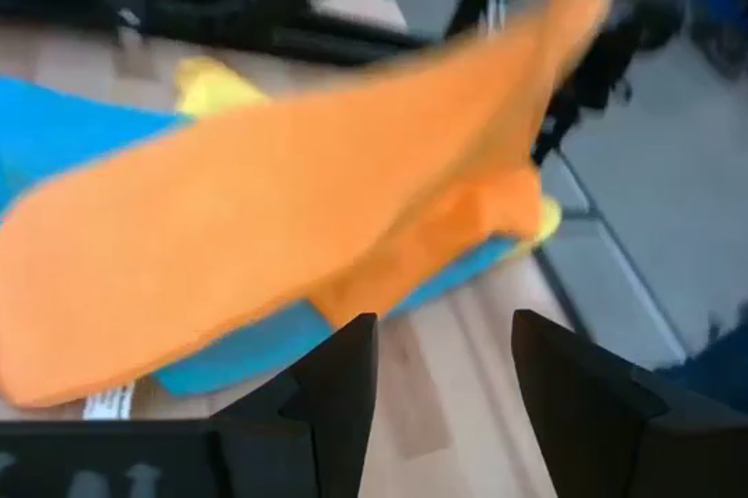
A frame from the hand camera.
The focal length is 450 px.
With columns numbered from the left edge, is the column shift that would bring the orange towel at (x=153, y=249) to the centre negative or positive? positive
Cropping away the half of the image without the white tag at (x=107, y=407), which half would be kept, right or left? left
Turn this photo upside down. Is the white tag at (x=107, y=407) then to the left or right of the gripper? right
